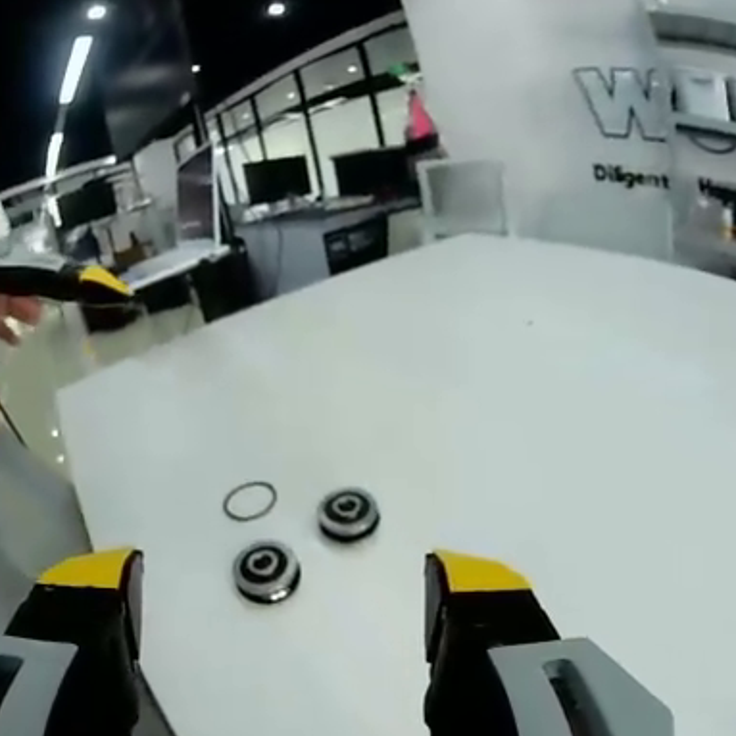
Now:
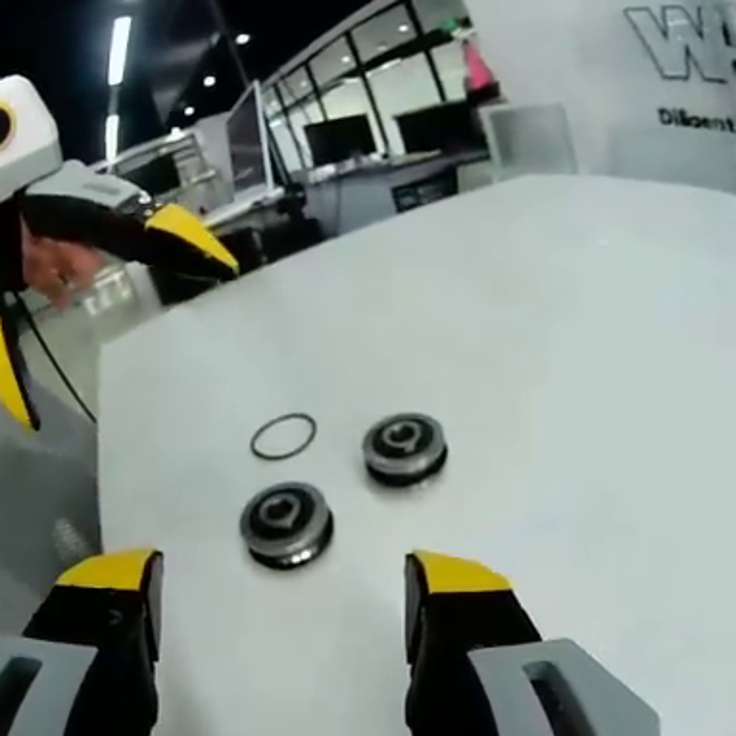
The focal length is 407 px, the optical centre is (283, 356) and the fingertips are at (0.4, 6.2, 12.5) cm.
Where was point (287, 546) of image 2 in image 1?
[269, 588]
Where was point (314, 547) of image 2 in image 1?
[288, 588]
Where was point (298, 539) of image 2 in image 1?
[277, 583]
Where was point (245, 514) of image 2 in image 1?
[234, 564]
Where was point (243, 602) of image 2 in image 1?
[233, 630]
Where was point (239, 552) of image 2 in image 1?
[228, 589]
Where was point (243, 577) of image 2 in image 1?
[232, 609]
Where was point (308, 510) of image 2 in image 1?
[283, 562]
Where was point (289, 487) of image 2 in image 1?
[266, 544]
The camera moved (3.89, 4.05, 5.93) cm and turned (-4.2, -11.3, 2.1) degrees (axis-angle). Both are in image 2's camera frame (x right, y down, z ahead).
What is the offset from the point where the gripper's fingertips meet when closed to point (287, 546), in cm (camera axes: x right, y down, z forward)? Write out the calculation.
Match in image 1: (269, 588)
Lens distortion: large, but it mostly cancels out here
Corrected for the turn = (269, 588) rotated by (4.2, 11.3, -2.1) degrees = (357, 552)
Parallax in x = 357 - 287 = 70 px
Pixels from centre = 357 - 283 = 74 px
Depth = (focal length * move right - pixels from centre * move ahead) / parallax = (407 * 3.89 - 74 * 5.93) / 70 = (1583.23 - 438.82) / 70 = 1144.41 / 70 = 16.3 cm
Right of the camera: about 0.2 cm
Down from the camera: about 8.2 cm
Offset = (right, down, depth) - fingertips = (0.2, 8.2, 16.3) - (0.4, 6.2, 12.5) = (-0.2, 2.0, 3.8) cm
Between the fingers? no
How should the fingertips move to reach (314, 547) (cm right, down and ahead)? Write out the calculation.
Match in image 1: (288, 588)
Lens distortion: large, but it mostly cancels out here
Corrected for the turn = (288, 588) rotated by (4.2, 11.3, -2.1) degrees = (376, 553)
Parallax in x = 376 - 314 = 62 px
Pixels from centre = 376 - 283 = 93 px
Depth = (focal length * move right - pixels from centre * move ahead) / parallax = (407 * 3.89 - 93 * 5.93) / 62 = (1583.23 - 551.49) / 62 = 1031.74 / 62 = 16.6 cm
Right of the camera: about 1.4 cm
Down from the camera: about 8.5 cm
Offset = (right, down, depth) - fingertips = (1.4, 8.5, 16.6) - (0.4, 6.2, 12.5) = (1.0, 2.3, 4.1) cm
Between the fingers? no
